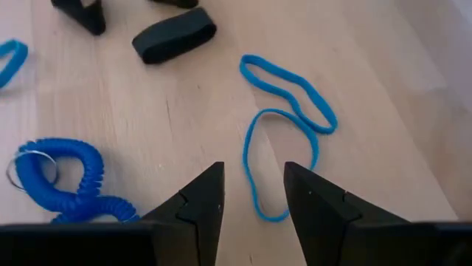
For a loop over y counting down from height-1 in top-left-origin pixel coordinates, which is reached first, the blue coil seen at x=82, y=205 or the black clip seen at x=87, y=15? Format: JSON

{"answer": "the blue coil"}

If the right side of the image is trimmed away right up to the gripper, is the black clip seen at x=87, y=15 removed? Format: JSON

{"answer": "no"}

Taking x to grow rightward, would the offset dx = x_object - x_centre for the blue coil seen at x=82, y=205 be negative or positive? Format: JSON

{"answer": "negative"}

